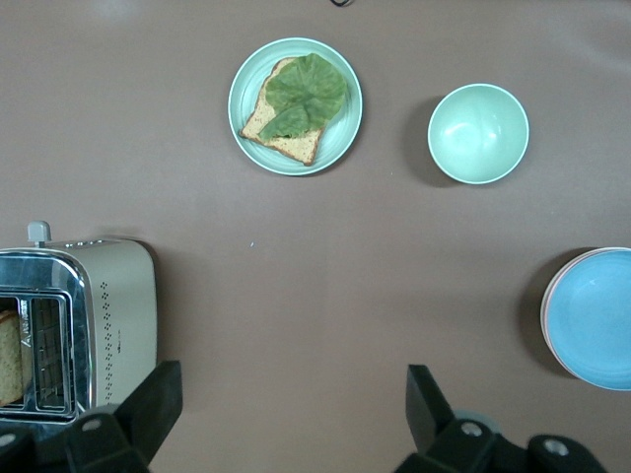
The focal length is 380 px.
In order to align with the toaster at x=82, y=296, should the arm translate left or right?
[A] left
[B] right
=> A
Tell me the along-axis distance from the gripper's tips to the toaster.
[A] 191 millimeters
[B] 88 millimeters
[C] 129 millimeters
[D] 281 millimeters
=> D
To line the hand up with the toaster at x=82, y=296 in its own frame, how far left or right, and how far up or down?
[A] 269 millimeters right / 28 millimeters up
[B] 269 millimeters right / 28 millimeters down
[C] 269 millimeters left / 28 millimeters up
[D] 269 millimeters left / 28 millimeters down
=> D
